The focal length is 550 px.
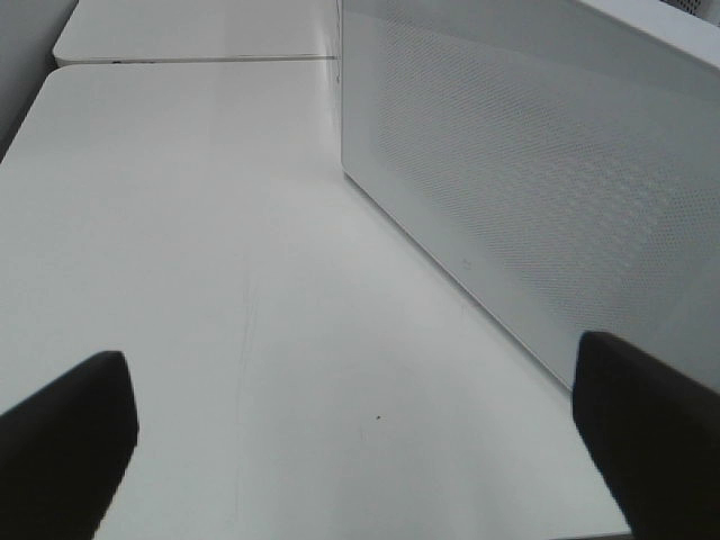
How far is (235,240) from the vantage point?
461mm

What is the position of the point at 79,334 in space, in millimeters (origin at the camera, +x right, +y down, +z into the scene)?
(-197, 63, 397)

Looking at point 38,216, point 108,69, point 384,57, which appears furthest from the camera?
point 108,69

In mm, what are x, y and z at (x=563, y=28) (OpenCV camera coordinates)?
(97, -102, 264)

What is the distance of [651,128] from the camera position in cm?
24.7

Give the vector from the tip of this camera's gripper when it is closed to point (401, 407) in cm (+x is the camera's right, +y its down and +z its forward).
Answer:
(2.8, 7.3, 23.7)

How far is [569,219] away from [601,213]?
0.02 m

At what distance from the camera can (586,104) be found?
269mm

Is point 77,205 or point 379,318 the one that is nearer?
point 379,318

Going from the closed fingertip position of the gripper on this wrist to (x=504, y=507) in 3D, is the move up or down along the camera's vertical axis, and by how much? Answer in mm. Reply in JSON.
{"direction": "down", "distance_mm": 116}

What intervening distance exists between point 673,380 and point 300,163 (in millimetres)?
459

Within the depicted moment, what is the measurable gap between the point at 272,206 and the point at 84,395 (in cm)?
39.4

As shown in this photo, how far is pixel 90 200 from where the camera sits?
0.49 metres

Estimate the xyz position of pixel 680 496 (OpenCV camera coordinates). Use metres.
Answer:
(0.051, 0.039, 0.088)

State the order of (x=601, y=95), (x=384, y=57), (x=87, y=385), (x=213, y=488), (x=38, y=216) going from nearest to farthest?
(x=87, y=385)
(x=601, y=95)
(x=213, y=488)
(x=384, y=57)
(x=38, y=216)

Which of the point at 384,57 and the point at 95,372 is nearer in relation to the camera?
the point at 95,372

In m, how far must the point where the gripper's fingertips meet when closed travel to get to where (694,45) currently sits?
0.20

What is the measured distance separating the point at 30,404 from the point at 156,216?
0.41 meters

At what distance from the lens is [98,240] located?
0.46 meters

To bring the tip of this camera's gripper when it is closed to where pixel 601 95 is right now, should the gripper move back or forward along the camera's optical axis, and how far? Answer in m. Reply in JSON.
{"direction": "forward", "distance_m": 0.140}

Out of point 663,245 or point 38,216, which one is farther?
point 38,216

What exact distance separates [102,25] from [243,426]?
1.954ft

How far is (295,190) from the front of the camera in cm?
50.4

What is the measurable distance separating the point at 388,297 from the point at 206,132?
0.28 metres

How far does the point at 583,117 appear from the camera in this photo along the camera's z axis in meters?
0.27

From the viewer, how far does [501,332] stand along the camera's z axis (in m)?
0.40

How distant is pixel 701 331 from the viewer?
26.5cm
